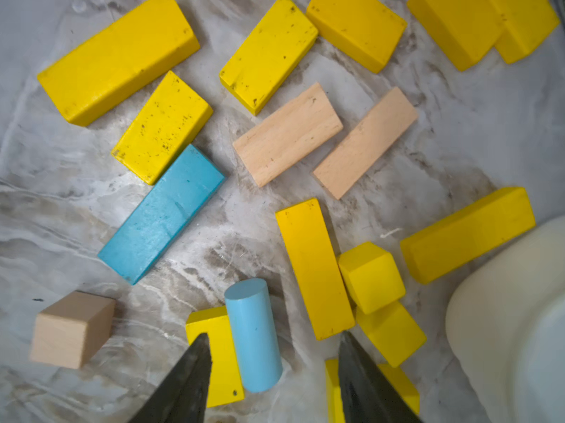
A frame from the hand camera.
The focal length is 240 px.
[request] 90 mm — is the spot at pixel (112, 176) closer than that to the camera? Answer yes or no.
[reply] No.
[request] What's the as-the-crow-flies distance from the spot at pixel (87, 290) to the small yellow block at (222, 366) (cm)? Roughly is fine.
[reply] 11 cm.
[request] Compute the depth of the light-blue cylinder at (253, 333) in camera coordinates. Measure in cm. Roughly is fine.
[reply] 15 cm.
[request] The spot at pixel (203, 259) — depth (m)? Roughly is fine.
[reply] 0.17 m.
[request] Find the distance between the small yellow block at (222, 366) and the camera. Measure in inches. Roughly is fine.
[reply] 6 in.
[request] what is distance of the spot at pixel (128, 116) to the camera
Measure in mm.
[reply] 152 mm.
